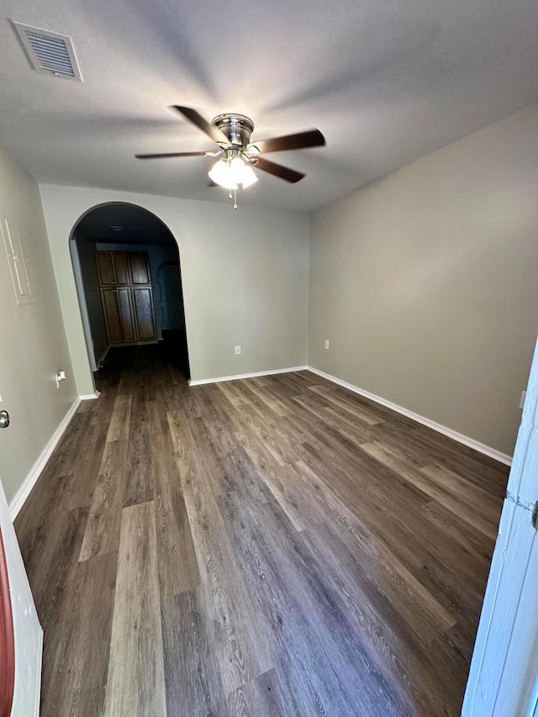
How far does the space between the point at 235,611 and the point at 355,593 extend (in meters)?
0.51

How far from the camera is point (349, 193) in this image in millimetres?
3184

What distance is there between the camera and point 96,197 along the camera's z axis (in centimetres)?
301

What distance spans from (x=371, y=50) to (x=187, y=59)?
2.79 feet

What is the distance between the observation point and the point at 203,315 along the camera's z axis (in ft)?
12.1

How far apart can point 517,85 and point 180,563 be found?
3.02 meters

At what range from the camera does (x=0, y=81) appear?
4.64 feet

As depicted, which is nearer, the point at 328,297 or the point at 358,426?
the point at 358,426

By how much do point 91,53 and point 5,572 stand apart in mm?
2011

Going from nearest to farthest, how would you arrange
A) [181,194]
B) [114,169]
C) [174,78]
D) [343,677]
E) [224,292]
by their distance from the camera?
[343,677] → [174,78] → [114,169] → [181,194] → [224,292]

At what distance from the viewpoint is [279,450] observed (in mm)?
2289

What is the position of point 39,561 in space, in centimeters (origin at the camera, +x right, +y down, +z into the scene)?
(-110, 98, 137)

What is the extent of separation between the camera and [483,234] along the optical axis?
2039mm

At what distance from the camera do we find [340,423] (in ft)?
8.87

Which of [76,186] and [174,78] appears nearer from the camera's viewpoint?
[174,78]

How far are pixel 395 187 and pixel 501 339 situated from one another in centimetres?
165

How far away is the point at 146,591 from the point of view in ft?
4.03

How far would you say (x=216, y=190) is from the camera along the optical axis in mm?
3029

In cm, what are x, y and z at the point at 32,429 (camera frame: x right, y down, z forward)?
(-170, 51, 204)

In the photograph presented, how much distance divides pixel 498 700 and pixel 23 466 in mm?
2445

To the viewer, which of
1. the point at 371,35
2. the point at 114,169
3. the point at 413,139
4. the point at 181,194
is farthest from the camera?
the point at 181,194

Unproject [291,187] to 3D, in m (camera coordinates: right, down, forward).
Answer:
(0.23, -1.77, 2.94)
